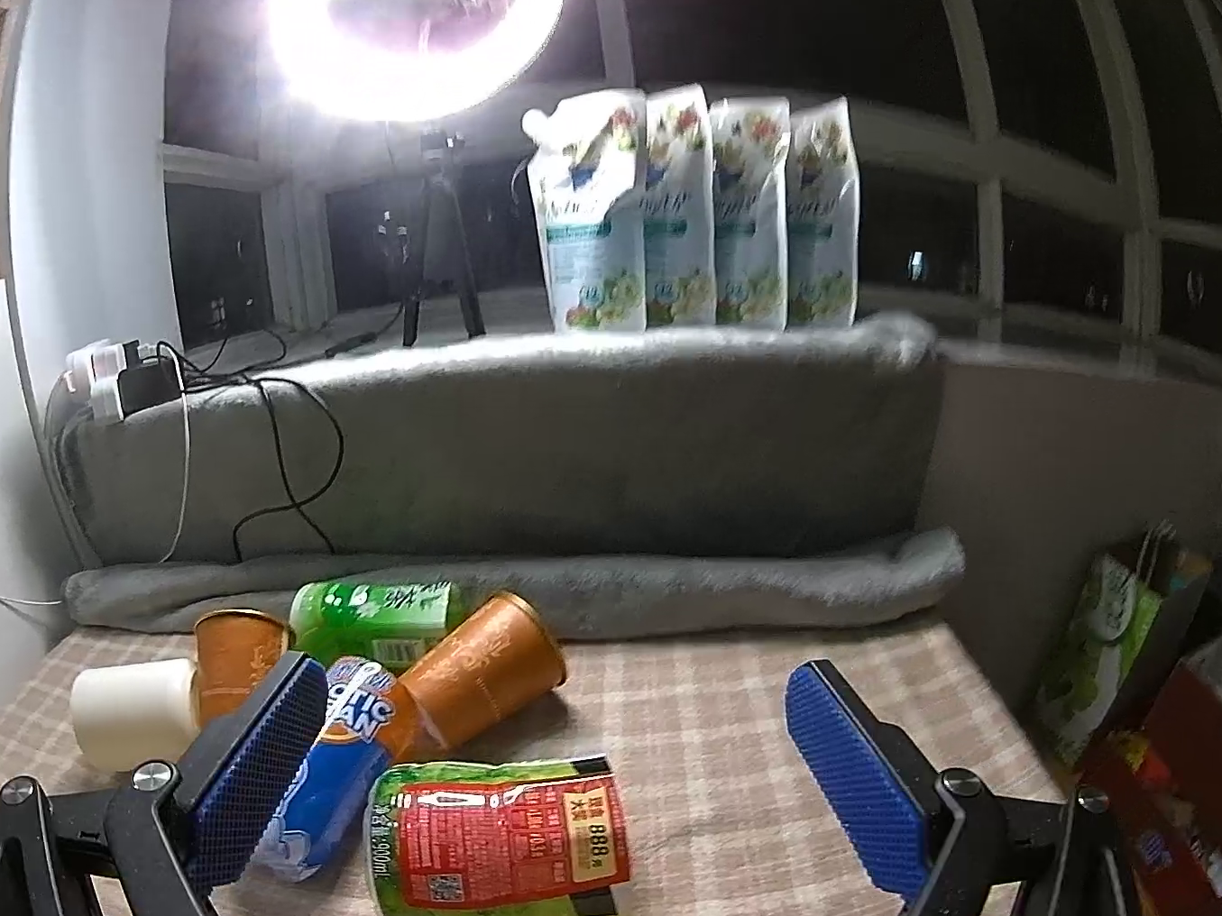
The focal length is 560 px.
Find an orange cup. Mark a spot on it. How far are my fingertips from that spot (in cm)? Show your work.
Where the fingertips would meet: pixel (555, 656), depth ≈ 12.9 cm
Orange cup: pixel (500, 659), depth ≈ 30.3 cm
Ahead = object depth - fingertip depth = 30.3 - 12.9 = 17.4 cm
Right of the fingertips ≈ -2.9 cm
Down from the fingertips ≈ 5.1 cm
Total distance = √(ahead² + right² + down²) = √(17.4² + (-2.9)² + 5.1²) = 18.4 cm
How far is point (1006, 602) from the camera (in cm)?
41.8
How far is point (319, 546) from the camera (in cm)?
43.7
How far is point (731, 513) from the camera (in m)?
0.400
